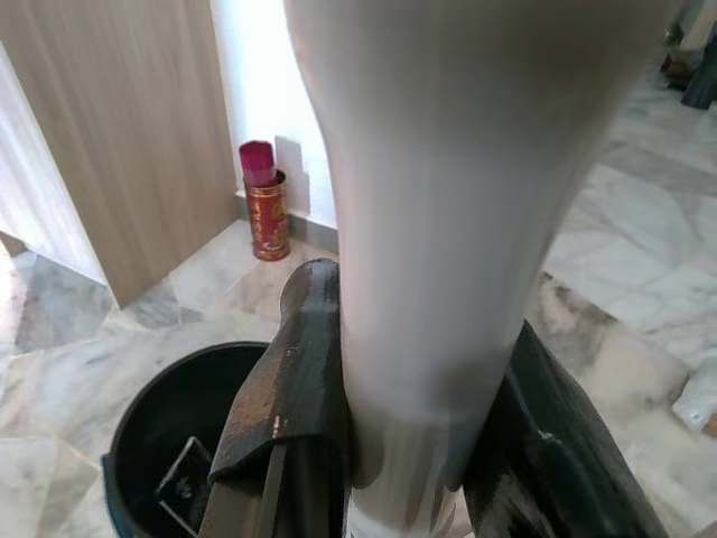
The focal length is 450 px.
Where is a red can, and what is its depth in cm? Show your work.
Pixel: (267, 201)
Endpoints: (250, 217), (286, 215)
Size in the image = √((286 − 250)² + (217 − 215)²) = 36 px
Physical size ≈ 9.2 cm
Distance from the camera = focal length × physical size / size in the image = 450 × 9.2 / 36 = 115.0 cm
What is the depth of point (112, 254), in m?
0.979
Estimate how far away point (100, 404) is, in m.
0.884
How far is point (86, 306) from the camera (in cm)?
105.4
